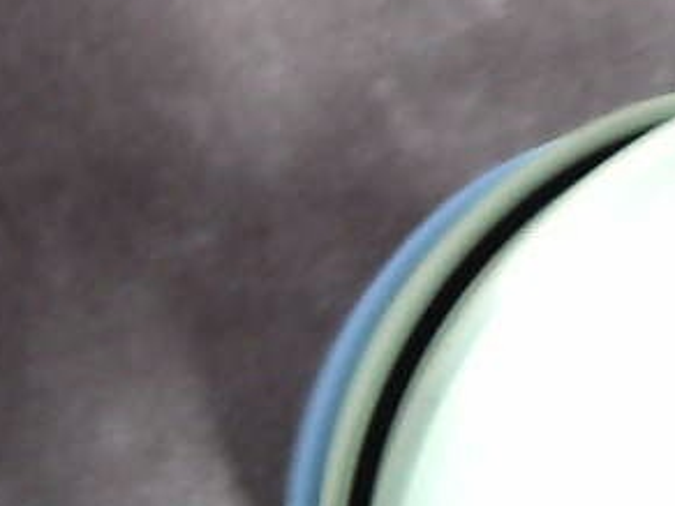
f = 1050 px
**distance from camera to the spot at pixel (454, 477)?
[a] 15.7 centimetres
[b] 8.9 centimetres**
a

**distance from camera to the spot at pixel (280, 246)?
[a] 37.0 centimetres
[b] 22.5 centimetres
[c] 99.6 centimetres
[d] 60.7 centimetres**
b

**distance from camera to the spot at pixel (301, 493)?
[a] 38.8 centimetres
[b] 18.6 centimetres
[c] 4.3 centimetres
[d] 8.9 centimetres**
b

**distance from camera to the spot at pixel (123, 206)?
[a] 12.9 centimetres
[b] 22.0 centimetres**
b

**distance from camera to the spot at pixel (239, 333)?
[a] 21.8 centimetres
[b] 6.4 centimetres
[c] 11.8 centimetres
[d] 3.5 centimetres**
a

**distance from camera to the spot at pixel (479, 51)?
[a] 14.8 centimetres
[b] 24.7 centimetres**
b

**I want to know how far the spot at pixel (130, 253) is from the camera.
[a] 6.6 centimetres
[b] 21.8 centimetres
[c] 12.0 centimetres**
b

